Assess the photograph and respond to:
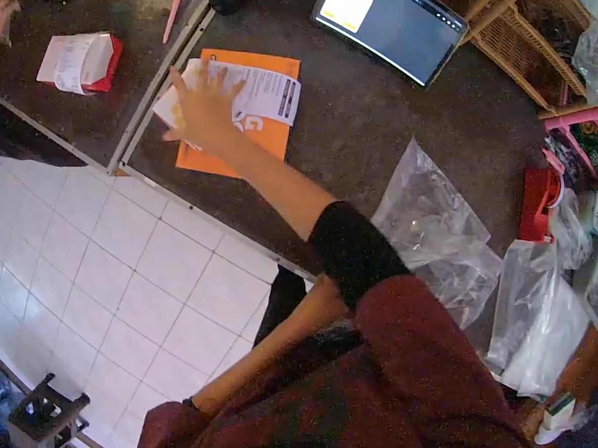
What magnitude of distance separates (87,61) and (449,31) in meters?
0.669

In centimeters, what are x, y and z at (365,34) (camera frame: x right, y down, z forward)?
(13.8, -33.7, 48.2)

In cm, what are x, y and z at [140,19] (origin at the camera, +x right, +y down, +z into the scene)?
(-31.0, -43.3, 48.2)

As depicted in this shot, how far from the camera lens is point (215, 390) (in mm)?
352

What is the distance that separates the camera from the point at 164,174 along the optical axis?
0.516m

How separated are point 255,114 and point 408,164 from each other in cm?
27.7

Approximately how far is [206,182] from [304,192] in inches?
9.38

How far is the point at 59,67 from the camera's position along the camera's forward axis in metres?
0.413

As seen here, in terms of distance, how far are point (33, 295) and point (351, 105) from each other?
2.049 metres

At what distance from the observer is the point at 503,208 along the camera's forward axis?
55.1 cm

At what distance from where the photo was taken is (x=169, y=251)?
137.3 cm

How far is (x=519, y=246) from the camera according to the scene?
0.564 m

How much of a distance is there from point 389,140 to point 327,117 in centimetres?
12.1

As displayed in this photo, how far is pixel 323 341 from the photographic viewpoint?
33.9 cm

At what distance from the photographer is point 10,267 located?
1358 mm

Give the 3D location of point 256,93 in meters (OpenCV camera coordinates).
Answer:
(-0.063, -0.210, 0.467)

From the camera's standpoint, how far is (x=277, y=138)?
48.2cm
